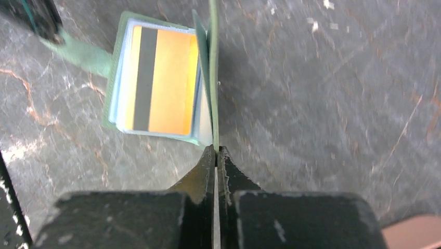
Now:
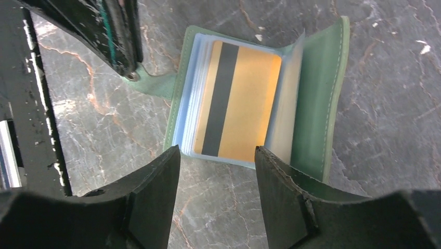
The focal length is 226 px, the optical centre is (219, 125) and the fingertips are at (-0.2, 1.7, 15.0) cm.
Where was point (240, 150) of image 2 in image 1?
[169, 125]
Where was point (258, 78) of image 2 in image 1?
[179, 57]
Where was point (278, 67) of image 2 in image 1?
[196, 46]
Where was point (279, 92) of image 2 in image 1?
[199, 70]
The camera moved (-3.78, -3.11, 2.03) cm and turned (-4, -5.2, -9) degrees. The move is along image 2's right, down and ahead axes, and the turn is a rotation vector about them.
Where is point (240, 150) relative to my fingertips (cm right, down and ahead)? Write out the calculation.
In image 1: (169, 125)
Lens distortion: small
Without the rotation = (169, 125) rotated by (4, 5.2, 9) degrees = (192, 103)
Shift in x = 192 - 240 = -48 px
Pixels from centre = 192 - 219 = -27 px
Depth = (focal length * move right - pixels from centre * move ahead) / shift = (226 * (-3.78) - (-27) * 2.03) / (-48) = (-854.28 - (-54.81)) / (-48) = -799.47 / (-48) = 16.7 cm
Right of the camera = (x - centre x) * depth / focal length = (240 - 219) * 16.7 / 226 = 1.6 cm
Down from the camera = (y - centre y) * depth / focal length = (150 - 125) * 16.7 / 226 = 1.8 cm
From the fingertips = (right, down, depth) - fingertips = (1.6, 1.8, 16.7) - (-0.2, 1.7, 15.0) = (1.8, 0.1, 1.7) cm
Would closing now pinch that exact spot? maybe
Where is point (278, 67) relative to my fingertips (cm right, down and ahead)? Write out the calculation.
In image 1: (196, 46)
Lens distortion: small
Without the rotation = (196, 46) rotated by (4, 5.2, 9) degrees = (230, 27)
Shift in x = 230 - 278 = -48 px
Pixels from centre = 230 - 219 = 11 px
Depth = (focal length * move right - pixels from centre * move ahead) / shift = (226 * (-3.78) - 11 * 2.03) / (-48) = (-854.28 - 22.33) / (-48) = -876.61 / (-48) = 18.3 cm
Right of the camera = (x - centre x) * depth / focal length = (278 - 219) * 18.3 / 226 = 4.8 cm
Down from the camera = (y - centre y) * depth / focal length = (67 - 125) * 18.3 / 226 = -4.7 cm
From the fingertips = (right, down, depth) - fingertips = (4.8, -4.7, 18.3) - (-0.2, 1.7, 15.0) = (5.0, -6.4, 3.3) cm
Would closing now pinch that exact spot? no
